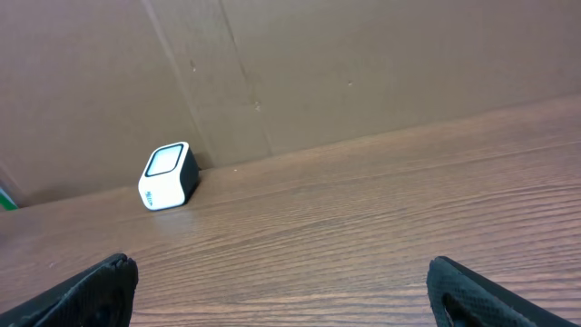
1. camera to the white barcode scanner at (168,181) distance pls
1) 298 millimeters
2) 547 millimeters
2
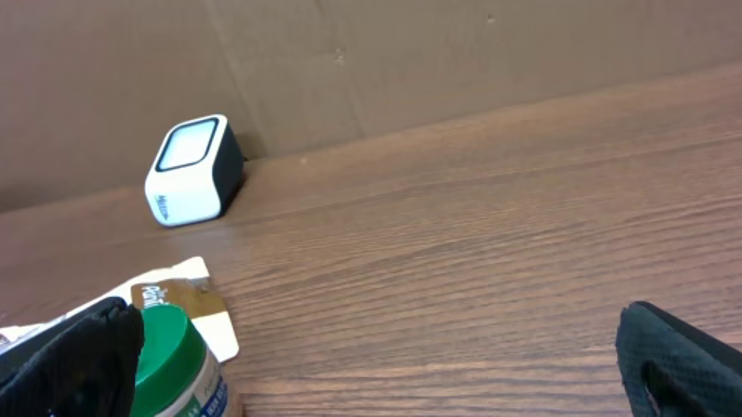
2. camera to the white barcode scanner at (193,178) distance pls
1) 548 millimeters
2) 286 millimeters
1
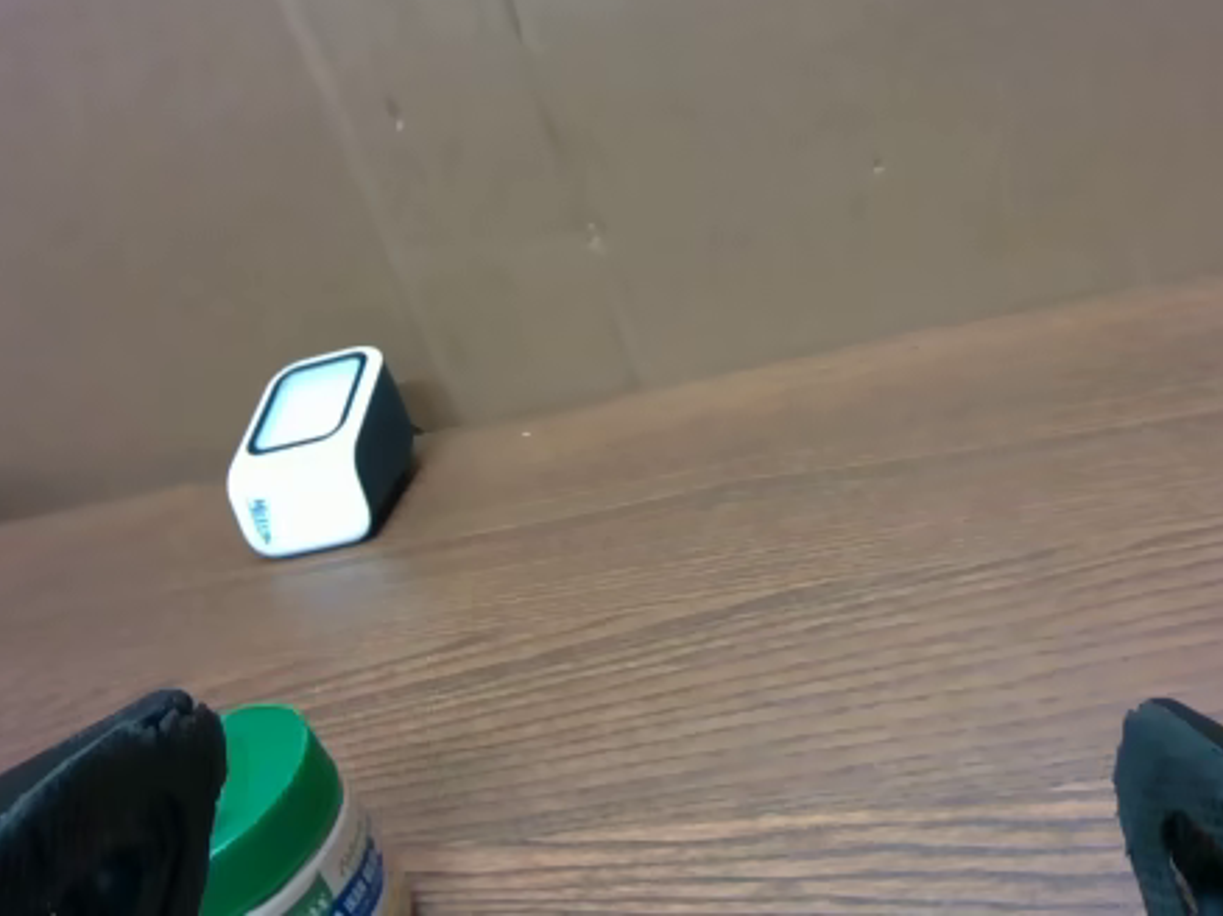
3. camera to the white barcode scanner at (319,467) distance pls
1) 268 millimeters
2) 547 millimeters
2
